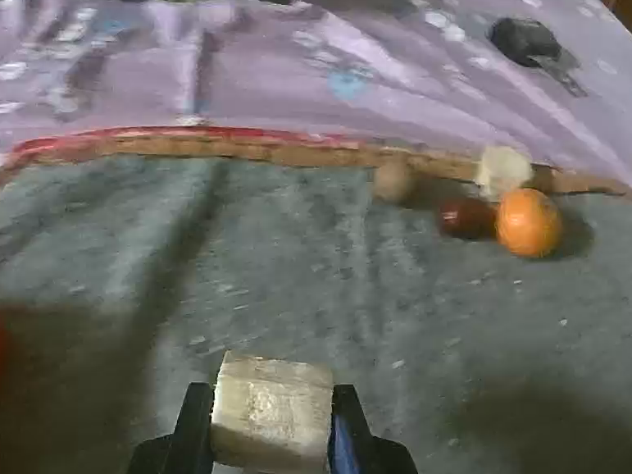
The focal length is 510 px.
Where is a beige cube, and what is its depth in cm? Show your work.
Pixel: (272, 406)
Edge pixels: (213, 406), (330, 425)
Apparent span = √((330 - 213)² + (425 - 406)²) = 119 px
Physical span ≈ 2.5 cm
Distance from the camera = focal length × physical span / apparent span = 510 × 2.5 / 119 = 10.7 cm
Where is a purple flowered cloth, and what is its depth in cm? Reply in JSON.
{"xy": [381, 47], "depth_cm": 31.6}
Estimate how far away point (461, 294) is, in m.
0.206
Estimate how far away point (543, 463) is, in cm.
16.3
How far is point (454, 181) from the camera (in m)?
0.241
